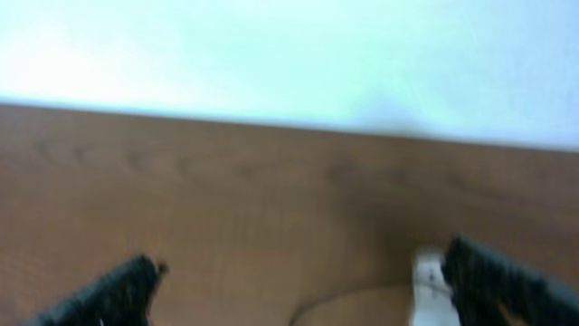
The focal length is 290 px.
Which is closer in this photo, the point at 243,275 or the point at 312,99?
the point at 243,275

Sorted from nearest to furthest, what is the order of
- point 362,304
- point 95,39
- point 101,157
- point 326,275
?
point 362,304 → point 326,275 → point 95,39 → point 101,157

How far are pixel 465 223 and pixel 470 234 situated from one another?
0.052 ft

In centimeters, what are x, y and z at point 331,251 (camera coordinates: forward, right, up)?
(36.5, 5.6, -11.2)

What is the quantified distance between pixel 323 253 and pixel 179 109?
365 mm

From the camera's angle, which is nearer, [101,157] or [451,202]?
[451,202]

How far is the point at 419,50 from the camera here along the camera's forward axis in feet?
1.20

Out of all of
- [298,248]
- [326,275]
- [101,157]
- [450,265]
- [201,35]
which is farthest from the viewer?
[101,157]

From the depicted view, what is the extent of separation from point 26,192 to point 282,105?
433mm

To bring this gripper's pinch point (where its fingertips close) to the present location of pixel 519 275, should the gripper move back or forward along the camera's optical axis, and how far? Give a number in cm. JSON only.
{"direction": "back", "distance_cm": 3.1}

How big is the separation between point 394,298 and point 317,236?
11.2cm

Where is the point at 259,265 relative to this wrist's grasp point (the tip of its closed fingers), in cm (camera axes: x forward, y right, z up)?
(26.7, -3.4, -9.4)

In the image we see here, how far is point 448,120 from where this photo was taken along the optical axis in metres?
0.44

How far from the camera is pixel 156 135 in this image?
518 mm

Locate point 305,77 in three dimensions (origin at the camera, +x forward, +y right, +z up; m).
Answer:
(0.431, 0.027, 0.124)

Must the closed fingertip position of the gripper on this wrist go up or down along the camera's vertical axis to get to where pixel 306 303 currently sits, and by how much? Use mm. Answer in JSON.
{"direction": "down", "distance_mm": 126}

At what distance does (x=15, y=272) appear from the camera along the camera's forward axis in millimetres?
384

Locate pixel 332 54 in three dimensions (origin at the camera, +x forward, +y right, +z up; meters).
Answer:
(0.395, 0.062, 0.144)

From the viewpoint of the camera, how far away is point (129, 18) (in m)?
0.41

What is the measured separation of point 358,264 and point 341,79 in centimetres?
25.2

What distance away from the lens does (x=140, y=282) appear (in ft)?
0.30

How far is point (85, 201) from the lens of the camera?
443mm

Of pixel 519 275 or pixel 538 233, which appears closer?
pixel 519 275

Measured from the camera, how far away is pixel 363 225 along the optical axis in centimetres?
38.2

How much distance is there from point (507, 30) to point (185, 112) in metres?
0.49

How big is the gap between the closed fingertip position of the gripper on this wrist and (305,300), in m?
0.27

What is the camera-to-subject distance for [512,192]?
39.3 cm
